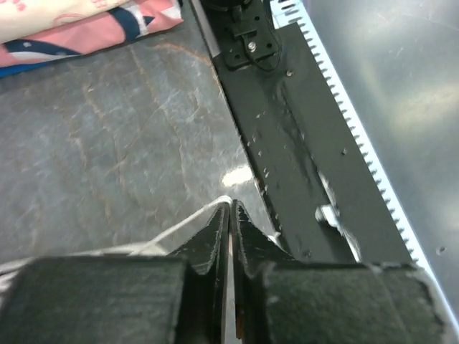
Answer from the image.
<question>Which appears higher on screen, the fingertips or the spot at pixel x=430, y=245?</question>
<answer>The fingertips are higher in the picture.</answer>
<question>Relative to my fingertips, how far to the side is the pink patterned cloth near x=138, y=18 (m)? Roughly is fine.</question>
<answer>Best guess: 0.11 metres to the left.</answer>
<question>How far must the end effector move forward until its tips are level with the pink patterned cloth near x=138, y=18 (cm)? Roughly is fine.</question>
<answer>It's 25 centimetres.</answer>
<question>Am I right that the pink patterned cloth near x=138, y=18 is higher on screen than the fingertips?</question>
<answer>Yes.</answer>
